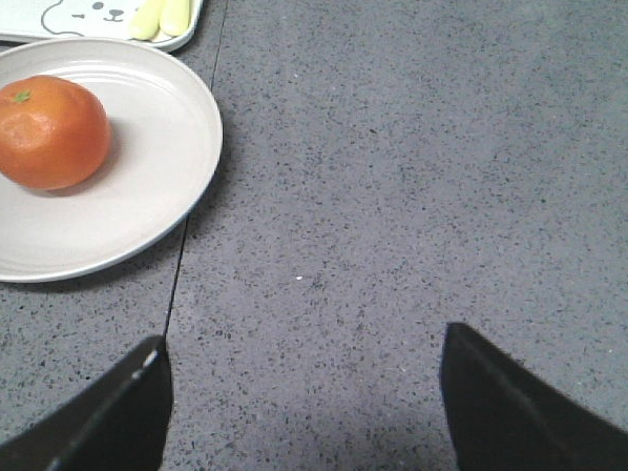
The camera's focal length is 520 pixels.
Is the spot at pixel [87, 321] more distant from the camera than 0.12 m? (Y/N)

Y

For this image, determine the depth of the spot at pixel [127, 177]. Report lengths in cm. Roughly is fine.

34

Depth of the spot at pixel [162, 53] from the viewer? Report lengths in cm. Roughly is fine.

37

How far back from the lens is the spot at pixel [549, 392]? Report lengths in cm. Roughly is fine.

9

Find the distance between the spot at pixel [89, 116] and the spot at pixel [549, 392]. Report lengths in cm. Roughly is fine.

30

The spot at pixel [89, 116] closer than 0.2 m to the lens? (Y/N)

N

